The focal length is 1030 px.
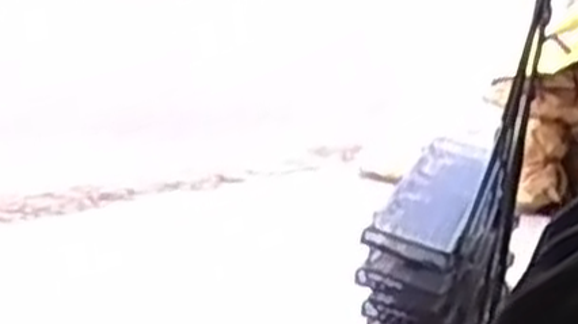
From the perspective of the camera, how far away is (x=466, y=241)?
1815 mm

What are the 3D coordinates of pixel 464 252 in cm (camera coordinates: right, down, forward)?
(29.3, 15.3, 179.9)

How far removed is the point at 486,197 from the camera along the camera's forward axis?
6.014ft

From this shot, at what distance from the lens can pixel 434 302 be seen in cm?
179.1

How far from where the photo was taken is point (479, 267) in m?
1.811

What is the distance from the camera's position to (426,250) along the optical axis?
1.793m

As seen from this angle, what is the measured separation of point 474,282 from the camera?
181.2 cm

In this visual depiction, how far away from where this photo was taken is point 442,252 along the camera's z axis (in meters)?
1.793

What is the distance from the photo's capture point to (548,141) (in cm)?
279.1

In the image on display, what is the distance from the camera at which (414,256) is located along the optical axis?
1794 millimetres
